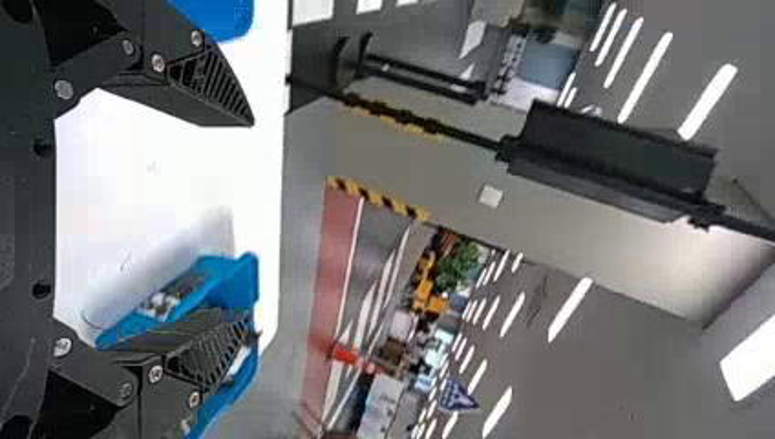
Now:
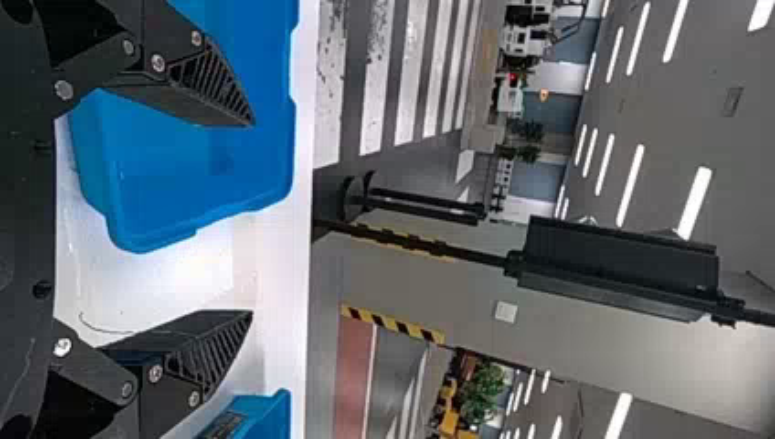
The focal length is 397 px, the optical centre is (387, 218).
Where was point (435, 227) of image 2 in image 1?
[432, 104]
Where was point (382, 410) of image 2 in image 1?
[364, 274]
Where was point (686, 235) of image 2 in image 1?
[689, 135]
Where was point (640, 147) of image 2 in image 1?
[667, 35]
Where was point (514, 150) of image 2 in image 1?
[528, 27]
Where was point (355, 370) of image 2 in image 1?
[338, 238]
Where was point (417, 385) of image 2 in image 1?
[398, 256]
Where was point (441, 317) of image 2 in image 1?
[428, 198]
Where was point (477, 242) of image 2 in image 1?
[474, 123]
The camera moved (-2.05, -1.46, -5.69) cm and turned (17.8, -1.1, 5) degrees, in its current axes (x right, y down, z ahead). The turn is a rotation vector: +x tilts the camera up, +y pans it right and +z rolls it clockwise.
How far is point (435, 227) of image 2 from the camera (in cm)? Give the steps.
Match in image 1: (432, 104)
Lens distortion: small
Without the rotation = (432, 104) rotated by (-17.8, 1.1, -5) degrees = (433, 226)
Shift in x = 433 - 435 = -2 px, too small to triangulate
Depth by eye ≈ 286.8 cm
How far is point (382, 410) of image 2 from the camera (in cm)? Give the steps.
Match in image 1: (364, 274)
Lens distortion: small
Without the rotation = (364, 274) rotated by (-17.8, 1.1, -5) degrees = (381, 412)
Shift in y = 412 - 410 = 2 px, too small to triangulate
Depth by eye ≈ 493.8 cm
